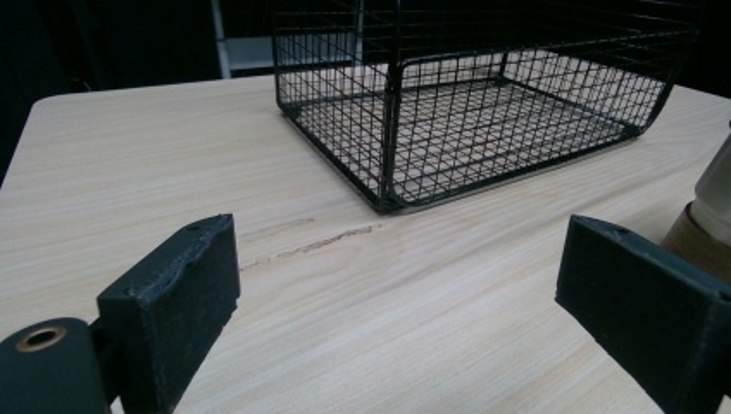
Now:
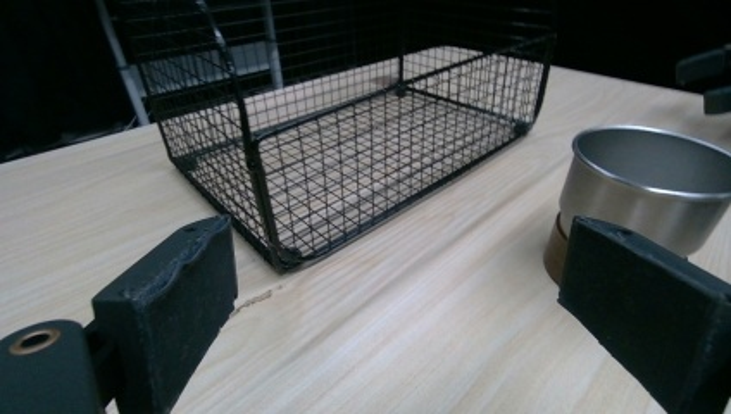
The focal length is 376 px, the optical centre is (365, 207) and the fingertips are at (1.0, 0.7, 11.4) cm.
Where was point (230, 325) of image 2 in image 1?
[330, 249]
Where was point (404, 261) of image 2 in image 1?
[506, 226]
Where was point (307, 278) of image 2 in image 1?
[407, 223]
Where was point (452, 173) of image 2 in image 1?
[557, 158]
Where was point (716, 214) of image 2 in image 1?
out of view
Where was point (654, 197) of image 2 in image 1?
out of view
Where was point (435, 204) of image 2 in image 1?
[537, 183]
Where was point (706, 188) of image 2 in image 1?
out of view
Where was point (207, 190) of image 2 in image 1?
[312, 134]
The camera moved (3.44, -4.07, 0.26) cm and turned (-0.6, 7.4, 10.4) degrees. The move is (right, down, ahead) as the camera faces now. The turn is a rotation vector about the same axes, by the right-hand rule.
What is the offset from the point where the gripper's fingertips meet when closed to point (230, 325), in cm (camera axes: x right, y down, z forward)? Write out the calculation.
Same point in image 1: (330, 249)
Lens distortion: small
With the camera's turn undone = (330, 249) rotated by (0.6, -7.4, -10.4) degrees = (289, 256)
Disparity in y = 256 - 325 = -69 px
Pixels from centre = 256 - 207 = 49 px
Depth = (focal length * move down - pixels from centre * move ahead) / disparity = (376 * (-4.07) - 49 * 0.26) / (-69) = (-1530.32 - 12.74) / (-69) = -1543.06 / (-69) = 22.4 cm
Right of the camera = (x - centre x) * depth / focal length = (230 - 365) * 22.4 / 376 = -8.0 cm
Down from the camera = (y - centre y) * depth / focal length = (325 - 207) * 22.4 / 376 = 7.0 cm
Offset = (right, down, depth) - fingertips = (-8.0, 7.0, 22.4) - (1.0, 0.7, 11.4) = (-9.0, 6.3, 11.0) cm
Would closing now pinch that exact spot? no
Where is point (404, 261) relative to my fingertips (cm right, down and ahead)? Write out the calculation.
Same point in image 1: (506, 226)
Lens distortion: small
With the camera's turn undone = (506, 226) rotated by (0.6, -7.4, -10.4) degrees = (454, 201)
Disparity in y = 201 - 261 = -60 px
Pixels from centre = 201 - 207 = -6 px
Depth = (focal length * move down - pixels from centre * move ahead) / disparity = (376 * (-4.07) - (-6) * 0.26) / (-60) = (-1530.32 - (-1.56)) / (-60) = -1528.76 / (-60) = 25.5 cm
Right of the camera = (x - centre x) * depth / focal length = (404 - 365) * 25.5 / 376 = 2.6 cm
Down from the camera = (y - centre y) * depth / focal length = (261 - 207) * 25.5 / 376 = 3.7 cm
Offset = (right, down, depth) - fingertips = (2.6, 3.7, 25.5) - (1.0, 0.7, 11.4) = (1.6, 3.0, 14.1) cm
Would closing now pinch that exact spot? no
